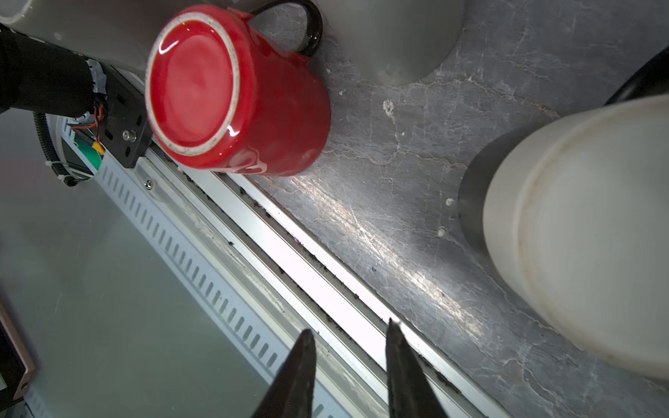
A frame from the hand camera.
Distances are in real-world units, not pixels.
Calculate the distance from point (394, 367) to point (610, 170). Around 8.1 cm, point to point.
Calculate the distance from point (542, 34) to point (504, 259). Around 14.4 cm, point to point.
Calculate the distance from point (538, 167) to point (55, 155). Around 47.6 cm, point to point.
Which is the far one, point (394, 367) or point (542, 34)? Farther: point (542, 34)
Estimate depth: point (55, 155). It's 33.0 cm away.
Point (201, 39) vs point (504, 259): is the first one farther from the camera? yes
